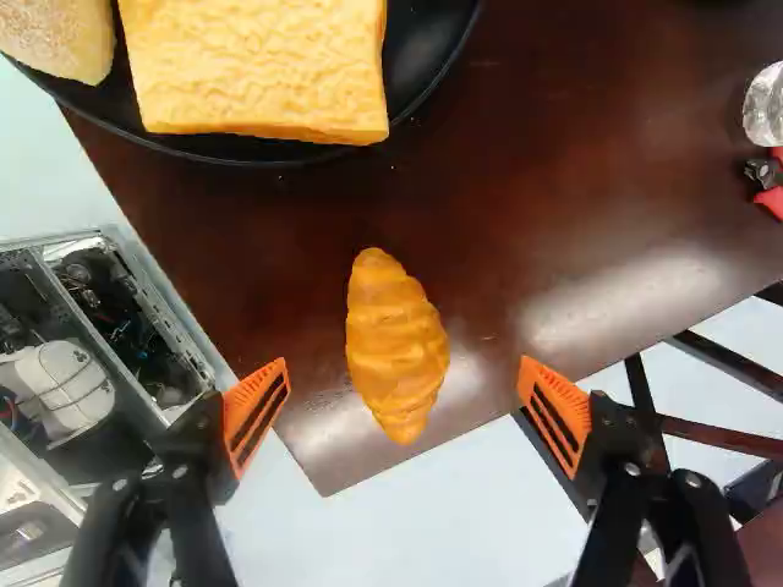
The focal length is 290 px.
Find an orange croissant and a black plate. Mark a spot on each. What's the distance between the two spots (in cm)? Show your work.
Orange croissant: at (393, 344), depth ≈ 17.0 cm
Black plate: at (437, 67), depth ≈ 15.2 cm
Difference in the image plane ≈ 14.8 cm
Depth difference = 17.0 − 15.2 = 1.8 cm
Straight-line distance = √(difference in the image plane² + depth difference²) = √(14.8² + 1.8²) = 14.9 cm
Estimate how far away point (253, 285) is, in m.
0.182
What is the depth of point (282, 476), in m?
1.093
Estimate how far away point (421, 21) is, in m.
0.148
